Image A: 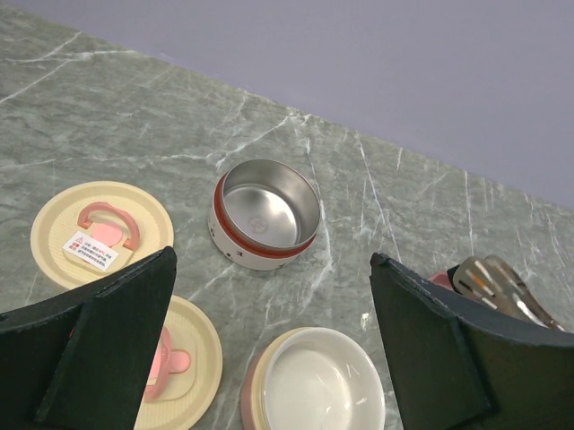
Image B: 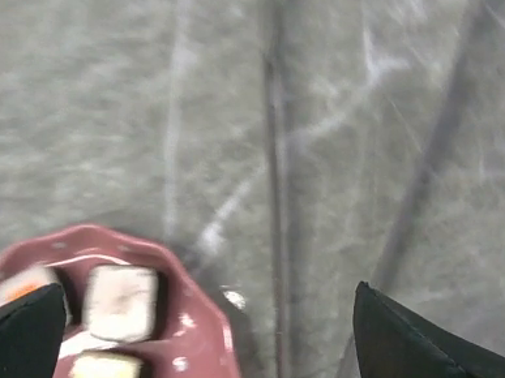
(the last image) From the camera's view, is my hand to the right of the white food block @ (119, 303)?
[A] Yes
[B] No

A

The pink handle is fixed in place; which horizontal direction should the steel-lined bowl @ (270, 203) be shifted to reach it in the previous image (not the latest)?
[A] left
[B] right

A

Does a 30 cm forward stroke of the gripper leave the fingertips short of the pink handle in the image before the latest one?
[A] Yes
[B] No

B

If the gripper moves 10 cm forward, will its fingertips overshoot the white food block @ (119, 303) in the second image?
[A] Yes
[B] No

A

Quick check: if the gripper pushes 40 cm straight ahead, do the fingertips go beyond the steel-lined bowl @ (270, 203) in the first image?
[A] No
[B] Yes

B

